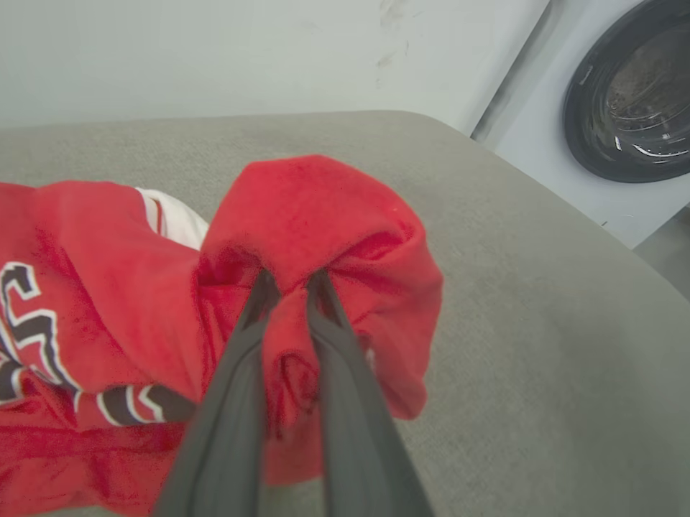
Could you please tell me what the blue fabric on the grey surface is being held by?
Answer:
The fabric is actually red, and it is being held by the gripper's two dark fingers.
whether the garment located at x=67, y=251 is farther from the viewer than the washing machine door located at x=664, y=87
Answer:
No
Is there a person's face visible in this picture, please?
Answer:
No, there is no person's face visible in this picture.
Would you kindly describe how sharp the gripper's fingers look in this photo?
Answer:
The gripper's fingers look blurry, especially toward the bottom edge of the photo.
How far is the garment located at x=67, y=251 located from the washing machine door located at x=664, y=87?
Answer:
Roughly 124 centimetres
